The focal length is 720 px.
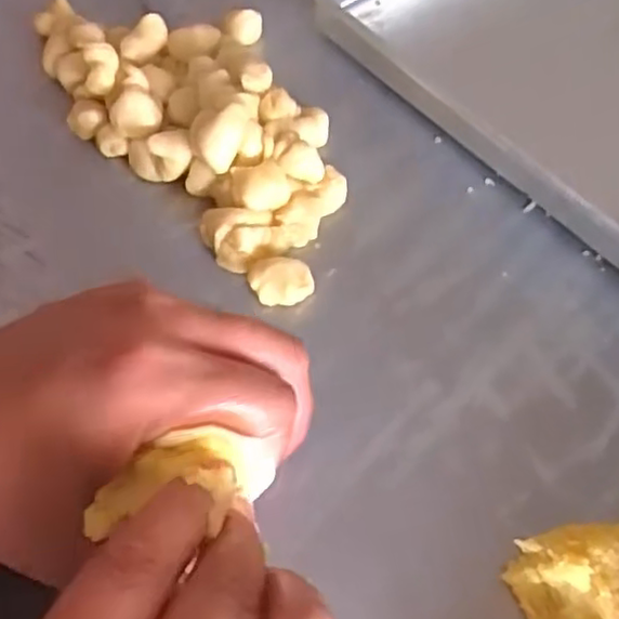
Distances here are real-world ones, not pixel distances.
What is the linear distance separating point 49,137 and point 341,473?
22.5 centimetres

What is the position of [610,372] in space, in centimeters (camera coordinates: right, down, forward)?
(12.8, 2.7, 30.3)

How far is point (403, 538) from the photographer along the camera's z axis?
0.272 m

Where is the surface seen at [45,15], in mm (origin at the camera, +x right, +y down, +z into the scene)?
(-141, -158, 382)

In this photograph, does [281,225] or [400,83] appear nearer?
[281,225]

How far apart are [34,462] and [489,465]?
0.549 feet

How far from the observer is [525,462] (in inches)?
11.19

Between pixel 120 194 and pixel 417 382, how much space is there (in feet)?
0.550

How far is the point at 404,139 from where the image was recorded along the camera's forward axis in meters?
0.359

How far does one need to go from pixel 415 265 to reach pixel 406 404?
0.069m

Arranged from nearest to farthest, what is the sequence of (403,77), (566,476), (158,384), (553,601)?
1. (158,384)
2. (553,601)
3. (566,476)
4. (403,77)

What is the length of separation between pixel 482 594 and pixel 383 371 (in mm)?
92

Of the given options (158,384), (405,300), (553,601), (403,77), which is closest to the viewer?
(158,384)

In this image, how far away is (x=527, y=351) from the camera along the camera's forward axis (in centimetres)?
30.9

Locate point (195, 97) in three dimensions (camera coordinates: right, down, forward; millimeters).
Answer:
(-54, -100, 337)

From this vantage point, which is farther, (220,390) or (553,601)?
(553,601)

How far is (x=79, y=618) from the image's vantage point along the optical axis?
0.163 metres

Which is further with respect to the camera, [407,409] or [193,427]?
[407,409]

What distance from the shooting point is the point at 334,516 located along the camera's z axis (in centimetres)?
27.3

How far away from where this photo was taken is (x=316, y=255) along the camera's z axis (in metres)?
0.330

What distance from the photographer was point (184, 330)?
0.231 meters

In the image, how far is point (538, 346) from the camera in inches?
12.20

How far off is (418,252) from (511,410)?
84 millimetres
